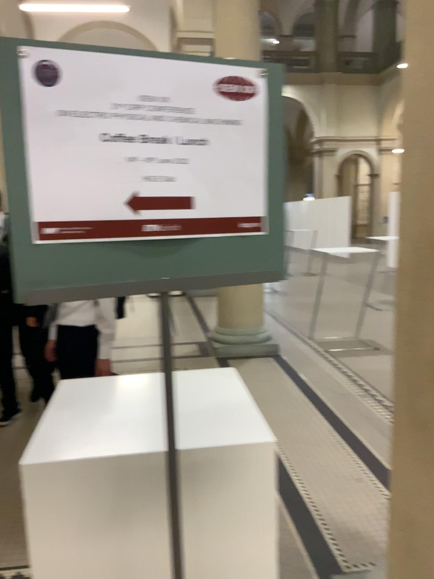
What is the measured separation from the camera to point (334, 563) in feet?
7.26

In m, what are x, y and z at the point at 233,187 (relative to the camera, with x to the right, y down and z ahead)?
(0.03, -0.18, 0.92)

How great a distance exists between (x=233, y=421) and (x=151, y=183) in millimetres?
745

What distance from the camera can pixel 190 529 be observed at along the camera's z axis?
126 centimetres

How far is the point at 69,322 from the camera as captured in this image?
2833 mm

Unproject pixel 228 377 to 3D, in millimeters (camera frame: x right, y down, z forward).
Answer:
(39, 292, 1709)

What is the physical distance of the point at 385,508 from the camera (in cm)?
255

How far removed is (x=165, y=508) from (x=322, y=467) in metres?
2.09

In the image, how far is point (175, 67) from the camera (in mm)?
885

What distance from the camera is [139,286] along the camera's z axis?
873 mm

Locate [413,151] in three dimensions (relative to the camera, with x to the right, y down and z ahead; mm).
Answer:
(534, -373, 1401)

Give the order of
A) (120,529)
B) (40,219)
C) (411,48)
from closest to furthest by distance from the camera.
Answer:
1. (40,219)
2. (120,529)
3. (411,48)

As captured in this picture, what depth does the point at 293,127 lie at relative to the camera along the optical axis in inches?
37.2

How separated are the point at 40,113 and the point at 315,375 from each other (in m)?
4.35

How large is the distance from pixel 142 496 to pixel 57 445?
243 millimetres

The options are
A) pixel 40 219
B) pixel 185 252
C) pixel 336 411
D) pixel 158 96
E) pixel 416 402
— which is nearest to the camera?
pixel 40 219

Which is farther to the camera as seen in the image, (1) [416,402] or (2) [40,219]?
(1) [416,402]

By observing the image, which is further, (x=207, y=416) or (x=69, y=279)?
(x=207, y=416)

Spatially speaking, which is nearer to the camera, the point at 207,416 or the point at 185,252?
the point at 185,252

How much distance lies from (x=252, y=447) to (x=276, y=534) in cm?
22

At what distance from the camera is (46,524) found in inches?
47.2

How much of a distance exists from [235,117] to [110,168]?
23 cm

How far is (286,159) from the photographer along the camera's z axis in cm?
96
